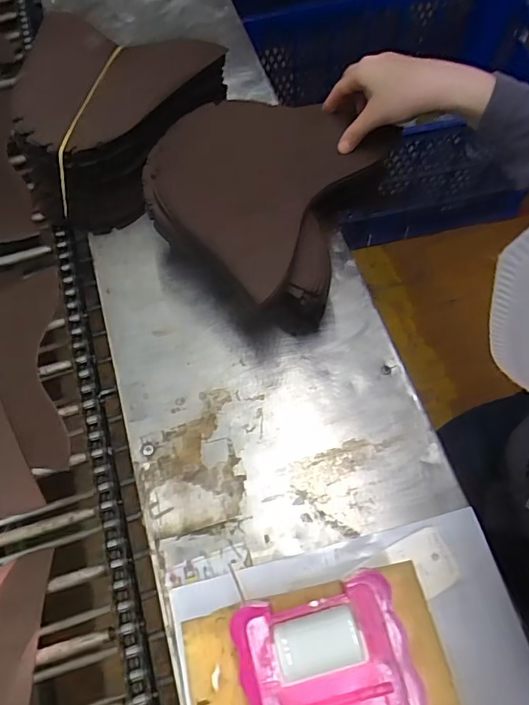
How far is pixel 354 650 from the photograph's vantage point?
315 millimetres

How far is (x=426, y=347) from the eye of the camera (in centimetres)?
133.0

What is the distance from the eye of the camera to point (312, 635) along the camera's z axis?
1.056 feet

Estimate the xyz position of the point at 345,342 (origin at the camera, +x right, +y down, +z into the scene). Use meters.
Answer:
(0.089, -0.011, 0.552)

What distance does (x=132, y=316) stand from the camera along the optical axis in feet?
1.90

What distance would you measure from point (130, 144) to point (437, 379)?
96.0cm

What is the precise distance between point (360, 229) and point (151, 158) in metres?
0.94

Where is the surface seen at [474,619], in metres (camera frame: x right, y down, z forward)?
(0.179, 0.227, 0.430)

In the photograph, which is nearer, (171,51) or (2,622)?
(2,622)

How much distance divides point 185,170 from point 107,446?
0.30 meters

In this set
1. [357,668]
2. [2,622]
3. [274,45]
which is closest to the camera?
[357,668]

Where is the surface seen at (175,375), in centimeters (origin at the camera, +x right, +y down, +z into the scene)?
(-9.6, 2.5, 54.6)

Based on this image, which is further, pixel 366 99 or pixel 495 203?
pixel 495 203

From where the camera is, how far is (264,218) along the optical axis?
1.689 feet

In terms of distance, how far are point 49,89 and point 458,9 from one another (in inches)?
47.47

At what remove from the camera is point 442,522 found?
46.4cm

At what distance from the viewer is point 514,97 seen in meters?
0.43

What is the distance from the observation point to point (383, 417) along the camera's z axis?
0.51 meters

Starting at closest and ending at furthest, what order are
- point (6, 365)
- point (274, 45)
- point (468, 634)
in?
point (468, 634), point (6, 365), point (274, 45)

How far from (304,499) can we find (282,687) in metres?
0.19

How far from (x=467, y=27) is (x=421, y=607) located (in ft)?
5.05

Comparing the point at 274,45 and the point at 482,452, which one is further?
the point at 274,45

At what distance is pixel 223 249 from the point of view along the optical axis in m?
0.48
